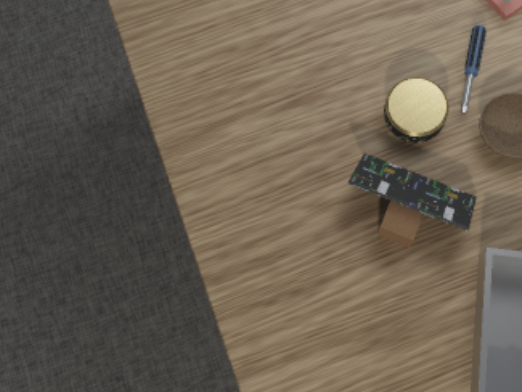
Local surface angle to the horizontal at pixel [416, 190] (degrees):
45
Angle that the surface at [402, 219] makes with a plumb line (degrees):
90
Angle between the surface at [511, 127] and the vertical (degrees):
90
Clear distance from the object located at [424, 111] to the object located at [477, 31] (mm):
18
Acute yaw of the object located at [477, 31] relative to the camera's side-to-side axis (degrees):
75
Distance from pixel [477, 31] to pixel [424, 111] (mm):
150
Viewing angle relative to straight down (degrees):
15
